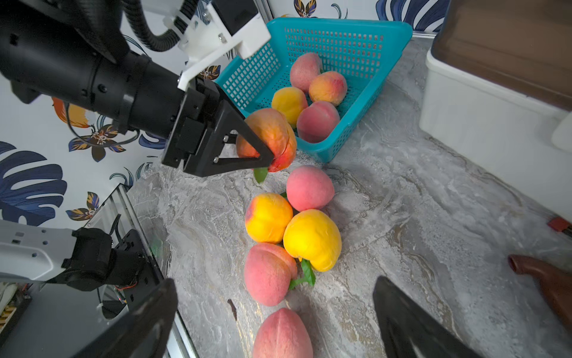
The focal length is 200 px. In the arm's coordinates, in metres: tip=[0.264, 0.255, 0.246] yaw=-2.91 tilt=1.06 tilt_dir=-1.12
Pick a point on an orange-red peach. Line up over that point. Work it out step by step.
Orange-red peach: pixel (278, 136)
Where the gripper would land: (336, 302)
Offset right in the picture ≈ -0.017 m
Offset up in the picture ≈ 0.132 m
Picture right, in the arm's axes = (cos(yaw), sin(yaw)) = (cos(-2.91), sin(-2.91)) = (-0.973, -0.230)
Picture up, in the arm's axes = (-sin(yaw), cos(yaw)) = (0.230, -0.973)
Move = offset right × picture right + offset up × picture up = -0.017 × (-0.973, -0.230) + 0.132 × (0.230, -0.973) = (0.047, -0.125) m
Goal = tip + move = (0.264, 0.255) + (0.047, -0.125) = (0.311, 0.130) m
Length of the move = √(0.047² + (-0.125)²) = 0.134 m
Lined up already (within 0.02 m)? 0.134 ≥ 0.02, so no
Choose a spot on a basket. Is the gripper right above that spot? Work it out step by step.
Basket: pixel (356, 46)
Where the gripper would land: (336, 302)
Offset right in the picture ≈ 0.105 m
Offset up in the picture ≈ 0.405 m
Picture right, in the arm's axes = (cos(yaw), sin(yaw)) = (cos(-2.91), sin(-2.91)) = (-0.973, -0.230)
Picture up, in the arm's axes = (-sin(yaw), cos(yaw)) = (0.230, -0.973)
Move = offset right × picture right + offset up × picture up = 0.105 × (-0.973, -0.230) + 0.405 × (0.230, -0.973) = (-0.009, -0.418) m
Goal = tip + move = (0.264, 0.255) + (-0.009, -0.418) = (0.255, -0.163) m
Length of the move = √((-0.009)² + (-0.418)²) = 0.418 m
Lined up (within 0.02 m)? 0.418 ≥ 0.02, so no
